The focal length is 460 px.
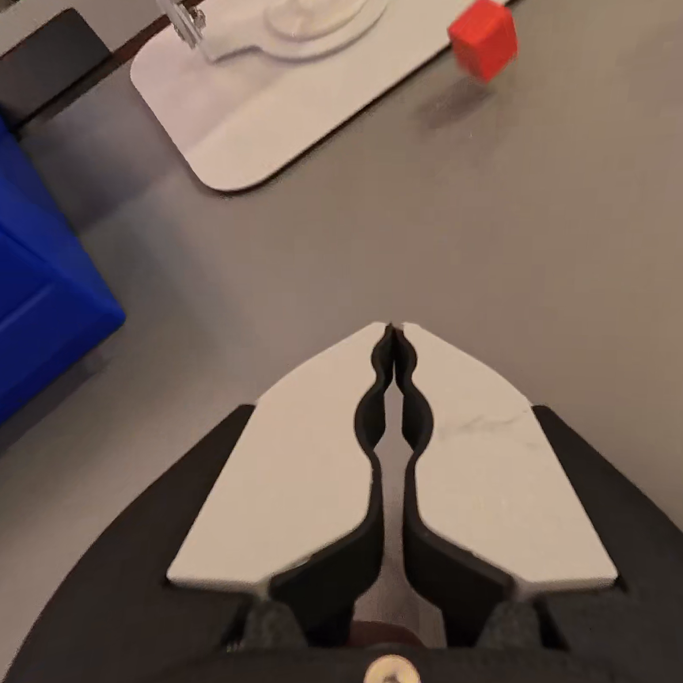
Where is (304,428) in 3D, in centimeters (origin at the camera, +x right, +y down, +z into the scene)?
(-0.6, 1.7, 8.9)

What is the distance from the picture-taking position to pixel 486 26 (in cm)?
19.9

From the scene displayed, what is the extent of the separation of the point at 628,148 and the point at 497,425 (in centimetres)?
16.1

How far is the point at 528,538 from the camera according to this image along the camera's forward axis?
64mm

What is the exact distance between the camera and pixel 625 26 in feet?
0.681

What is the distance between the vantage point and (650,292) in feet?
0.508

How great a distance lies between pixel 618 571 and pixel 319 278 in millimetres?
168

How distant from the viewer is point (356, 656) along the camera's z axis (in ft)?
0.164

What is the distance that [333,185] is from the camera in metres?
0.229

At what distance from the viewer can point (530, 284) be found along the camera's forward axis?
17.2 centimetres

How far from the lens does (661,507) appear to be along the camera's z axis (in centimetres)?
12.8

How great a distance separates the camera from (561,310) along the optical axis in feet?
0.537

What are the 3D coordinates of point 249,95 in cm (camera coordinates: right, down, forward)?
(-4.9, -13.5, 27.2)

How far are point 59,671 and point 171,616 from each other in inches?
0.48

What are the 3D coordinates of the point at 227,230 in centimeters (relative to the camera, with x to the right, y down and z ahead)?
(-5.4, -5.4, 24.0)
